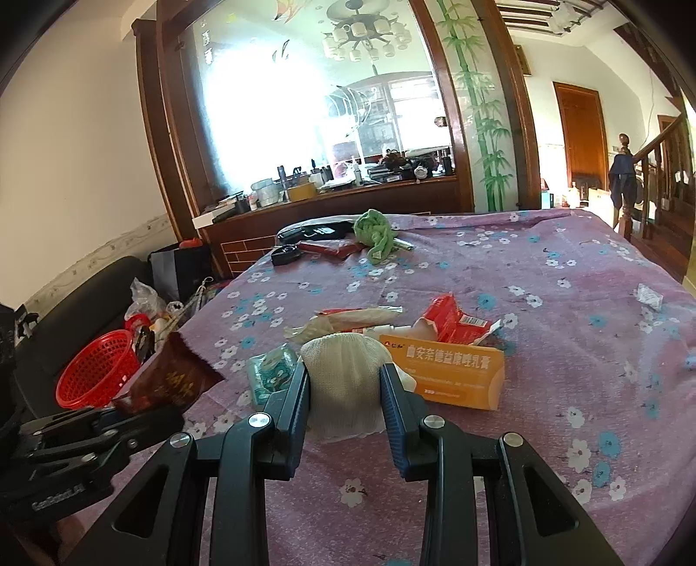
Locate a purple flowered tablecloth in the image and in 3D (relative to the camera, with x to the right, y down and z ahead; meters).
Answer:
(566, 270), at (0.340, -0.046, 0.300)

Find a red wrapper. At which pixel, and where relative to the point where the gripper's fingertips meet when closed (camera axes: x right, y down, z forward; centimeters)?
(453, 322), offset (11.3, -1.4, 13.2)

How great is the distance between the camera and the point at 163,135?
1067mm

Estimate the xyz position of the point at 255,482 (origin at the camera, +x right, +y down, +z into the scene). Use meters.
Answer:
(-0.023, 0.048, 0.056)

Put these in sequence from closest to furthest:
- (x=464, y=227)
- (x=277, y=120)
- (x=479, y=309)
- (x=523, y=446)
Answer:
(x=523, y=446) → (x=479, y=309) → (x=464, y=227) → (x=277, y=120)

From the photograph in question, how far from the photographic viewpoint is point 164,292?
1.102m

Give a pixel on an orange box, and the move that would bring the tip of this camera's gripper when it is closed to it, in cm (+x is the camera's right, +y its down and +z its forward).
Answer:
[448,375], offset (7.9, 2.0, 5.7)

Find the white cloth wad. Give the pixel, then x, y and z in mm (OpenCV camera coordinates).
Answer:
(346, 383), at (1, 35, 110)

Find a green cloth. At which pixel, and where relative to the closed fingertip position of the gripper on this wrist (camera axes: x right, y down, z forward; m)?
(374,233), offset (0.059, -0.165, 0.370)

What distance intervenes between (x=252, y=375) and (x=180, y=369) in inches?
5.12

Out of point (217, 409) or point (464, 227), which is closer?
point (217, 409)

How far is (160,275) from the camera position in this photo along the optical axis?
107.8cm

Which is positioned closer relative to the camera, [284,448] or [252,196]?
[284,448]

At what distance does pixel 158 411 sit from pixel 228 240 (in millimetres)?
1198

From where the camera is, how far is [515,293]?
0.297 metres

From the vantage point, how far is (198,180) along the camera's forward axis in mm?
1158

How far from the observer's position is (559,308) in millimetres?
245

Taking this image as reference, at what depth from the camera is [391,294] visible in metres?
0.363

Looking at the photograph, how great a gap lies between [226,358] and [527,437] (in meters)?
0.334

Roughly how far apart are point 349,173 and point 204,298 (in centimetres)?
81.4

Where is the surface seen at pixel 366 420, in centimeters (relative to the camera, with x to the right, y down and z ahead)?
(1.1, 5.6, 11.6)

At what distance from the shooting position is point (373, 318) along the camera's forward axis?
0.903 feet
